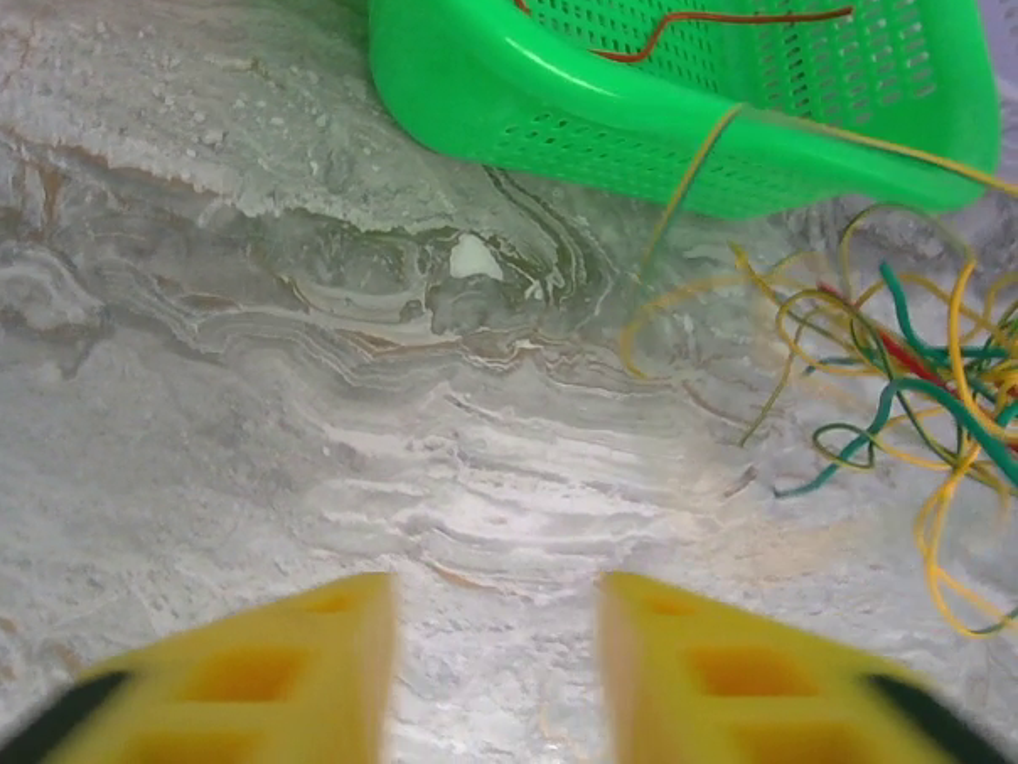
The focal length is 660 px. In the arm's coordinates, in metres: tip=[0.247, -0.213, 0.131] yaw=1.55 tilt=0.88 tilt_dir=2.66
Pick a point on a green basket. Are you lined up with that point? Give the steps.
Green basket: pixel (447, 26)
Where the gripper would land if lowered straight down: (304, 592)
Gap right in the picture: about 0.000 m
Gap up in the picture: about 0.124 m
Picture right, in the arm's axes = (cos(yaw), sin(yaw)) = (cos(1.55), sin(1.55)) = (0.021, 1.000)
Picture up, in the arm's axes = (-sin(yaw), cos(yaw)) = (-1.000, 0.021)
Move = gap right * picture right + gap up * picture up = 0.000 * (0.021, 1.000) + 0.124 * (-1.000, 0.021) = (-0.124, 0.003) m
New position = tip + move = (0.247, -0.213) + (-0.124, 0.003) = (0.123, -0.210) m
Length of the move = sqrt((-0.124)^2 + 0.003^2) = 0.124 m
Lined up (within 0.02 m)? 0.124 >= 0.02, so no
